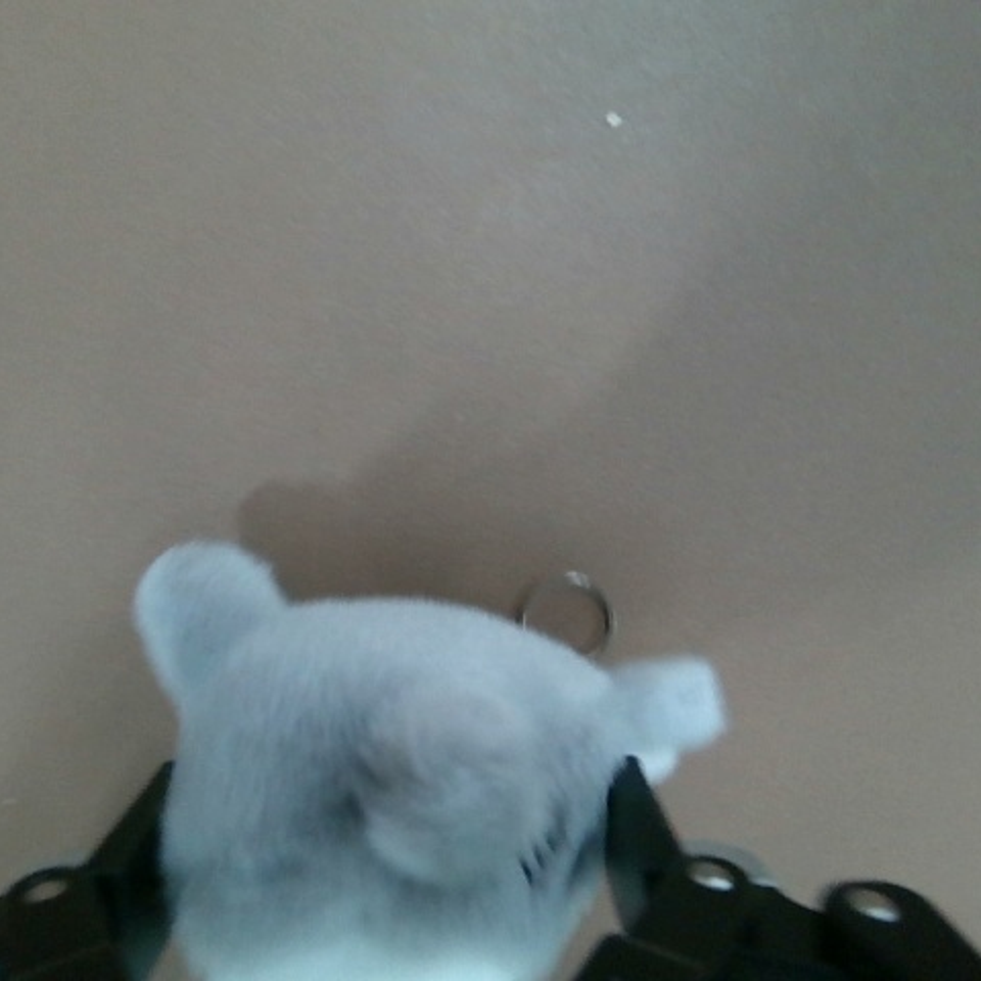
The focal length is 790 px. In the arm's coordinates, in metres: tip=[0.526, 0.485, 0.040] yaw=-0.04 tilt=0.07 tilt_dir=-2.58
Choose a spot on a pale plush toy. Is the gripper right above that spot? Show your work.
Pale plush toy: pixel (389, 810)
Going straight down, the gripper lands at: (402, 781)
Error right in the image ≈ 0.002 m
Error up in the image ≈ 0.017 m, after correcting for the viewing angle (in raw pixels, the point is below the landing spot)
Image right, in the arm's axes = (cos(yaw), sin(yaw)) = (cos(-0.04), sin(-0.04)) = (0.999, -0.040)
Image up, in the arm's axes = (-sin(yaw), cos(yaw)) = (0.040, 0.999)
Move = error right × image right + error up × image up = 0.002 × (0.999, -0.040) + 0.017 × (0.040, 0.999) = (0.003, 0.017) m
Target = tip + move = (0.526, 0.485) + (0.003, 0.017) = (0.529, 0.502) m
Distance to move = √(0.003² + 0.017²) = 0.017 m
Lined up (within 0.02 m)? 0.017 < 0.02, so yes
